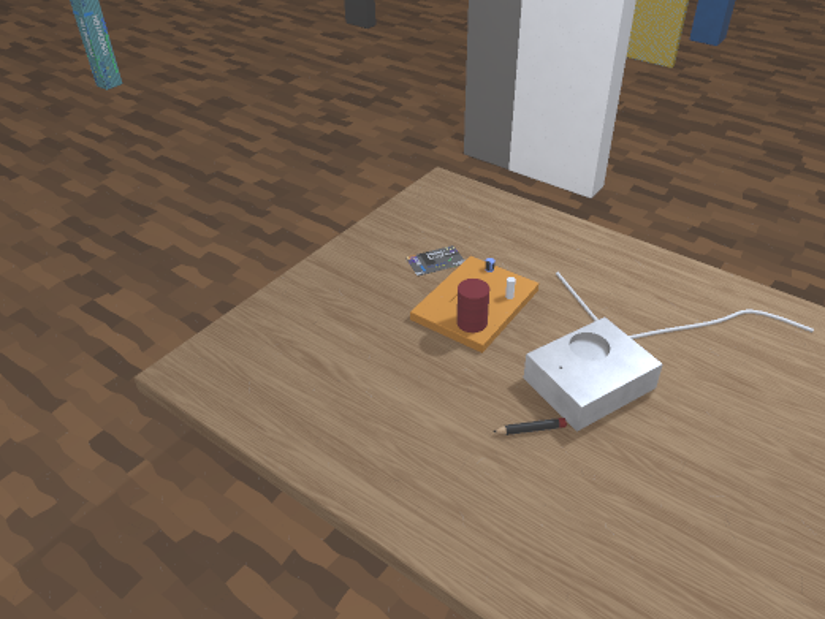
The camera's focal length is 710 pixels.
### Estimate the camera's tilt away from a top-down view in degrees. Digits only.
49

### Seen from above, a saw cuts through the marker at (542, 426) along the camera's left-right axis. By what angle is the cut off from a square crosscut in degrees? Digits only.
83

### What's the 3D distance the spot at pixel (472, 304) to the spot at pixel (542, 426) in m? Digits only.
0.192

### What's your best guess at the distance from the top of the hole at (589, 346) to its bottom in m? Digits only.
0.012

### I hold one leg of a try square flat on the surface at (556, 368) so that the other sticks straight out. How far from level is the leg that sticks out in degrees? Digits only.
89

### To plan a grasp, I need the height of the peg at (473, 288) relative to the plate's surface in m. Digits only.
0.063

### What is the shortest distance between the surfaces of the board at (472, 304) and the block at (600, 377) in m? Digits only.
0.070

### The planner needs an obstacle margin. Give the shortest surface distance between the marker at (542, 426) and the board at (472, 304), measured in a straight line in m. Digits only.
0.137

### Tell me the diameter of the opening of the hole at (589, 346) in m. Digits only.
0.054

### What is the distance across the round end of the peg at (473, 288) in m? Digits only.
0.044

